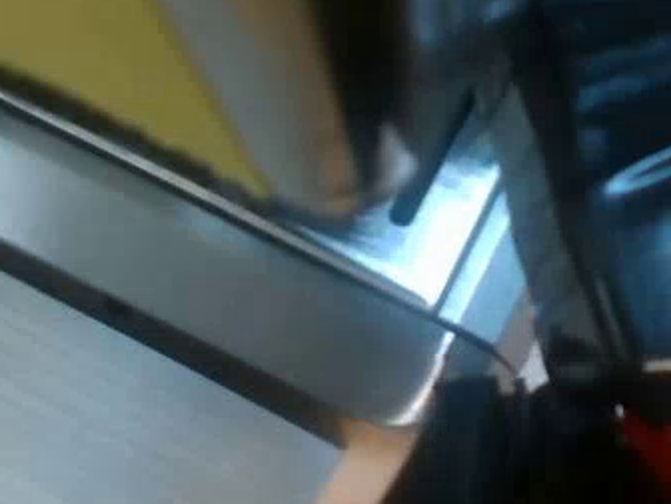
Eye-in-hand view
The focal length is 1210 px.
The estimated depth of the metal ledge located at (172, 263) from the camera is 9.0 in.
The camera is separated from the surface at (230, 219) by 9.0 in.
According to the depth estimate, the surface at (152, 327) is 9.0 in from the camera.
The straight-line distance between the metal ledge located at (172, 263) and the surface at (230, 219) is 0.5 in.
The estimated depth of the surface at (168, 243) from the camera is 9.0 in.
